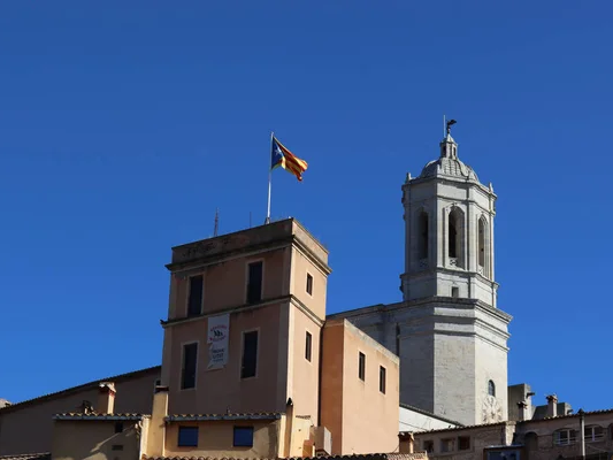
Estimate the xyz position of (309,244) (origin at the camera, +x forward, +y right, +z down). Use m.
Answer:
(60.06, 0.14, 0.59)

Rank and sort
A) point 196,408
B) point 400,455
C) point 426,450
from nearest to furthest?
point 400,455 < point 196,408 < point 426,450

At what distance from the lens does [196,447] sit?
5017cm

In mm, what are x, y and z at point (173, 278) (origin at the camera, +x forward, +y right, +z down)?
(61382, -5619, 2059)

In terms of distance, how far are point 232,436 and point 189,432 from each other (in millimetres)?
1643

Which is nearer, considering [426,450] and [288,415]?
[288,415]

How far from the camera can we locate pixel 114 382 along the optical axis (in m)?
63.8

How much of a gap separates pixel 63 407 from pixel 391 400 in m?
14.5

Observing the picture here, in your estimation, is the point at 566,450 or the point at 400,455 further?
the point at 566,450

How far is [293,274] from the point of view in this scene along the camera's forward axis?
58.3 m

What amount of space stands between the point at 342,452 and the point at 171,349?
8441 millimetres

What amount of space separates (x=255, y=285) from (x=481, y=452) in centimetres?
1476

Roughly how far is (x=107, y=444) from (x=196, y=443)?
3040mm

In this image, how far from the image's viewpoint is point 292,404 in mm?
53498

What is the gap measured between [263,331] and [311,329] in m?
2.32

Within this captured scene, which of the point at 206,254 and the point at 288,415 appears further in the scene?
the point at 206,254

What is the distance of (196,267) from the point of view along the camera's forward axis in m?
60.9

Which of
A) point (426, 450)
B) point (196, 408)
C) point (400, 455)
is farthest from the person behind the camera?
point (426, 450)

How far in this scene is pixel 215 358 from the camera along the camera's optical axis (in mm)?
58297

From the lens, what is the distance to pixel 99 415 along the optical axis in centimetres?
5053

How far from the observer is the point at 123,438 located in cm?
5004

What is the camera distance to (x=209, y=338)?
58.9m

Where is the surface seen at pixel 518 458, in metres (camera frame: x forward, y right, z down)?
(62.23, 9.03, 9.74)
